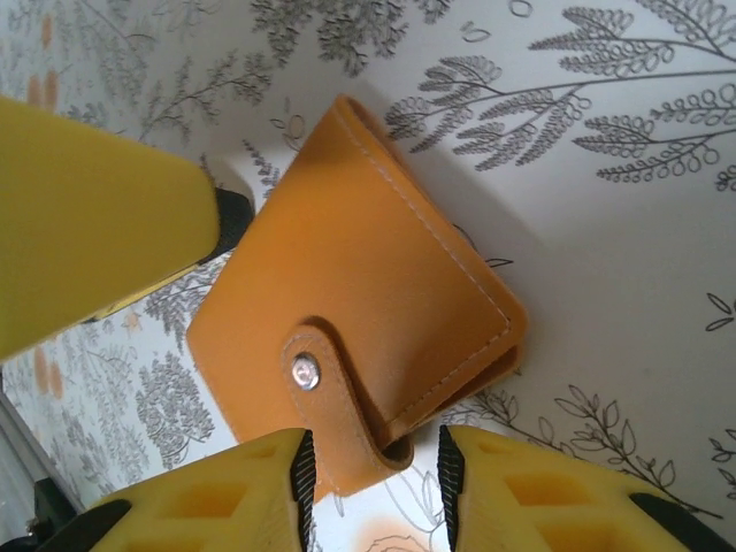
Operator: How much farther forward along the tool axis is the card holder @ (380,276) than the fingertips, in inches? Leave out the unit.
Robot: 0.9
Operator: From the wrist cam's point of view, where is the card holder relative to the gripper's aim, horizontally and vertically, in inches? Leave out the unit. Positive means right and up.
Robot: (0.0, 1.1)
